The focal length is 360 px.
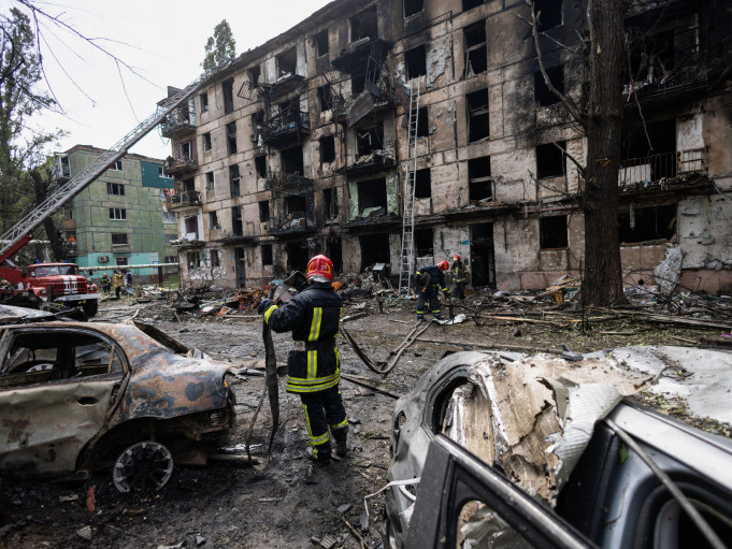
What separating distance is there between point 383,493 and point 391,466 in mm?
934

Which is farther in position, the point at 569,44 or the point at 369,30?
the point at 369,30

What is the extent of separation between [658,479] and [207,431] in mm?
3128

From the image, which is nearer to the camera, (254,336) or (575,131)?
(254,336)

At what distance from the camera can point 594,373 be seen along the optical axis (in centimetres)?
186

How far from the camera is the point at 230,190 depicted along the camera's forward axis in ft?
87.1

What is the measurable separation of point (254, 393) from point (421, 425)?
12.9 ft

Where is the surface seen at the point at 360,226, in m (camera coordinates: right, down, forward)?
(-0.29, -2.61, 19.50)

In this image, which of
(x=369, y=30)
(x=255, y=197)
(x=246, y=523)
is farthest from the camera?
(x=255, y=197)

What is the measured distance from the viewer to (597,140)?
27.4 ft

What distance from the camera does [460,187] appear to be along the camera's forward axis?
17309 mm

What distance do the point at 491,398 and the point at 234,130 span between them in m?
28.9

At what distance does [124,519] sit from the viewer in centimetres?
281

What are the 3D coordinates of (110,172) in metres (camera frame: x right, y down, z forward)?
(-24.95, -9.97, 35.49)

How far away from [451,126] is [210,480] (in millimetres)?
17692

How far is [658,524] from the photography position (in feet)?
3.47

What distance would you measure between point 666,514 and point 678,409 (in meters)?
0.53

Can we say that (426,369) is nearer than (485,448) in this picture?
No

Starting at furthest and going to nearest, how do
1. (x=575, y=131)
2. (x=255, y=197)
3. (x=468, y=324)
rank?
(x=255, y=197) → (x=575, y=131) → (x=468, y=324)

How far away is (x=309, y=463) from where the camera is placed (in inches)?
141

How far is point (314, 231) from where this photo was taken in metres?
22.1

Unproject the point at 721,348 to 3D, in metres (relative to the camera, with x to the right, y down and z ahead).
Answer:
(1.97, 0.41, 1.99)

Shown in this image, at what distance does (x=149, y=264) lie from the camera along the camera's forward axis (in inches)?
1373
